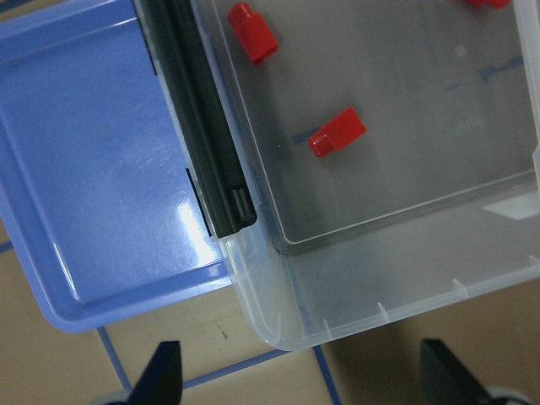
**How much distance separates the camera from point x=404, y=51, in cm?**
43.1 cm

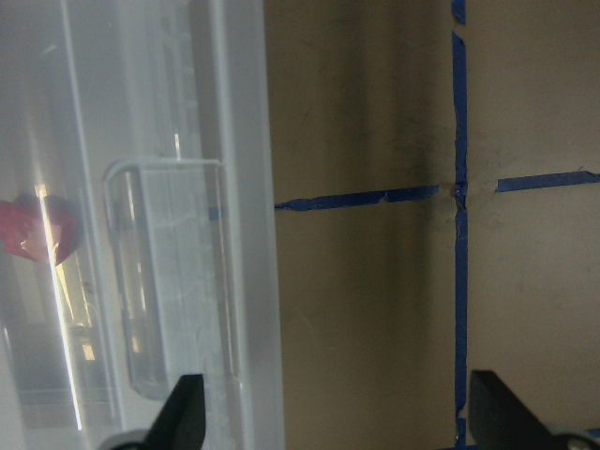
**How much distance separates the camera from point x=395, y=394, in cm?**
36.8 cm

